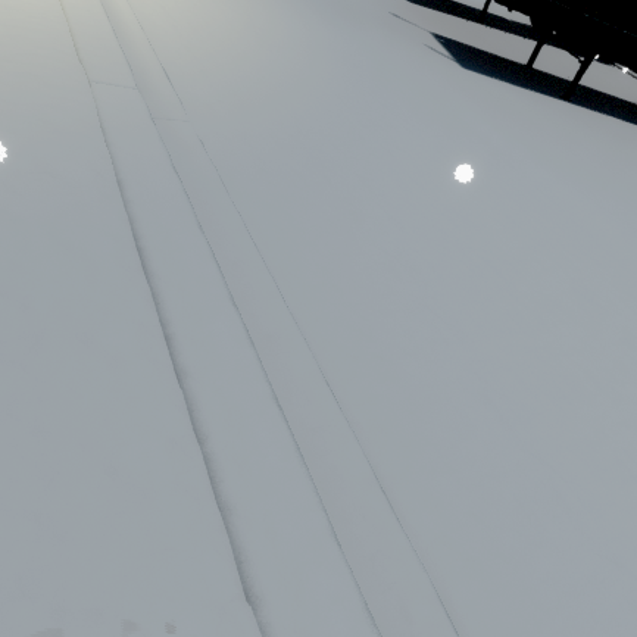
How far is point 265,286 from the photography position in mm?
2943

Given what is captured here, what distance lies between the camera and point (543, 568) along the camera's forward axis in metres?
2.07

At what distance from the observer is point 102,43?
171 inches

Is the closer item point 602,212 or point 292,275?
point 292,275

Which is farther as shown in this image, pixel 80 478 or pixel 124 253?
pixel 124 253

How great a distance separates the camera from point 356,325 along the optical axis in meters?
3.01

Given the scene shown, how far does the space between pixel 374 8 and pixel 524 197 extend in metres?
7.50

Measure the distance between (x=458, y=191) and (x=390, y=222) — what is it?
4.25 ft

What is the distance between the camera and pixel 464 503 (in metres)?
2.23

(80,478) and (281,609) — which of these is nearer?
(281,609)

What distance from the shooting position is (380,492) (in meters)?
2.09

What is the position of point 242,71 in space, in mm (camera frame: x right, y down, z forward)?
(-815, -2740, 5665)

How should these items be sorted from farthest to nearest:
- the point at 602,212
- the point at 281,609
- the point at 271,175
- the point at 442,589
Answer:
the point at 602,212, the point at 271,175, the point at 442,589, the point at 281,609

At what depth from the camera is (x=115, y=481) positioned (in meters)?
1.70

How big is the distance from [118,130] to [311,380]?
2.19 m

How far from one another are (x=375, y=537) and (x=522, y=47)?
1492cm

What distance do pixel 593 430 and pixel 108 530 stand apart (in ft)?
9.15

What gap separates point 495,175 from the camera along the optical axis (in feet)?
18.3

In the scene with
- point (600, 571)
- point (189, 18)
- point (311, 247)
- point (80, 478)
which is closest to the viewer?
point (80, 478)

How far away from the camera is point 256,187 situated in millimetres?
3924

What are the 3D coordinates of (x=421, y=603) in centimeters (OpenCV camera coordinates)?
(41, 115, 176)

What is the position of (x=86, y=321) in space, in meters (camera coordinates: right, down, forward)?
(-1.00, 0.03, 2.19)

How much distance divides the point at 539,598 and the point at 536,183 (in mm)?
5189
